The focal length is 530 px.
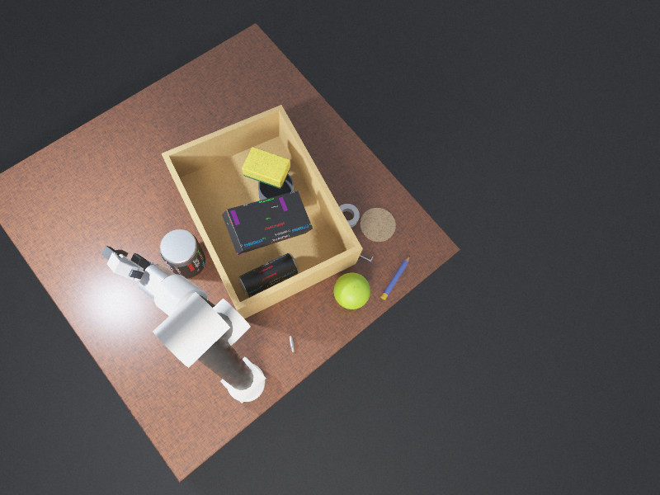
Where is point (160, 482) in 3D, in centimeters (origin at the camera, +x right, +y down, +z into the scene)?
(-56.4, 78.1, 175.4)

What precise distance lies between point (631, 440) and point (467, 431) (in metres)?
0.613

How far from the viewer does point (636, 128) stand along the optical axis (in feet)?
7.705

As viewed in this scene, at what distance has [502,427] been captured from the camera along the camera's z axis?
1901 mm

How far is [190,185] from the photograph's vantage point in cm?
129.2

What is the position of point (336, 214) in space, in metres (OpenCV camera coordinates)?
(0.014, -0.073, 1.185)

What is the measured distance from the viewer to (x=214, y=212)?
1.276 m

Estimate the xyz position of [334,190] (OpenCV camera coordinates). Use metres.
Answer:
(0.011, -0.144, 1.324)

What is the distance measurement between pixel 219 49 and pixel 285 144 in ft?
1.133

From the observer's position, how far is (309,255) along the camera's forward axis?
1263 mm

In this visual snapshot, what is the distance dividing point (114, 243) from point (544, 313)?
1.587 meters

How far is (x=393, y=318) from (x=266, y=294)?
3.195 feet

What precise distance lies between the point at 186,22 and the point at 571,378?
2.163 m

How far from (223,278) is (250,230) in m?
0.115

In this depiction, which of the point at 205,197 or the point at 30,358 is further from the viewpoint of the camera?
the point at 30,358

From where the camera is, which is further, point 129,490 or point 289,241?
point 129,490

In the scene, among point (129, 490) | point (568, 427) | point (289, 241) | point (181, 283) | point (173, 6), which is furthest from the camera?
point (173, 6)

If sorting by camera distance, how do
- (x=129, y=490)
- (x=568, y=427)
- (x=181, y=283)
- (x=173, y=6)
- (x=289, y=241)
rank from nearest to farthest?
(x=181, y=283)
(x=289, y=241)
(x=129, y=490)
(x=568, y=427)
(x=173, y=6)

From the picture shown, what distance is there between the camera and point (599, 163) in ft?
7.467

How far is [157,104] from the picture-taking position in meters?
1.356

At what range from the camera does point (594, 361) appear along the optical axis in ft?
6.578

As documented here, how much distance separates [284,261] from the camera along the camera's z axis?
119.8 centimetres

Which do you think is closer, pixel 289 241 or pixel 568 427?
pixel 289 241
